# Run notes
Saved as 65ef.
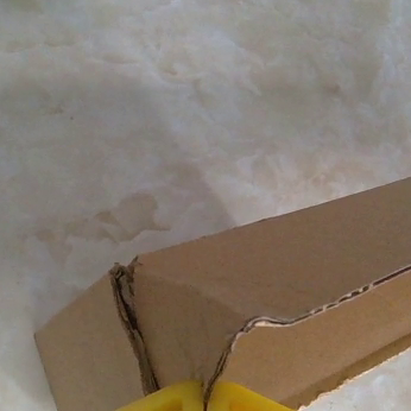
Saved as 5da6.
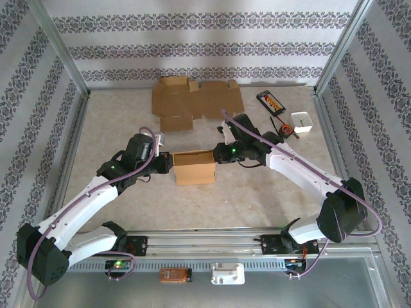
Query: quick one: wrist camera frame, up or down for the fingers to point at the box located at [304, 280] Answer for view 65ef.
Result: up
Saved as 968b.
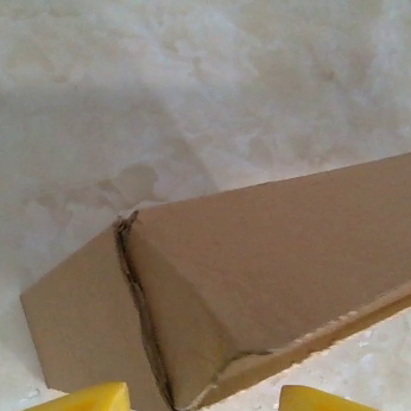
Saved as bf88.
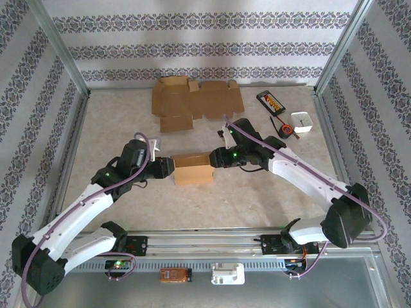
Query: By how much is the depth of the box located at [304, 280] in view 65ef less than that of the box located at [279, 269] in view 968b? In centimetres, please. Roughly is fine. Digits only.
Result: 3
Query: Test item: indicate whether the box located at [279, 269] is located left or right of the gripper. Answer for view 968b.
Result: right
